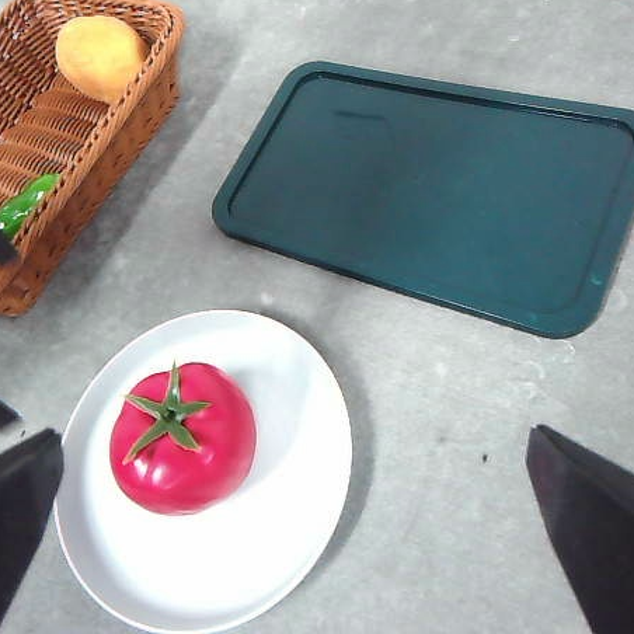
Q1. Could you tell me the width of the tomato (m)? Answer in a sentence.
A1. The breadth of the tomato is about 0.077 m.

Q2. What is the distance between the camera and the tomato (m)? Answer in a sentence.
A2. As far as I can tell, the tomato is 0.321 m from the camera.

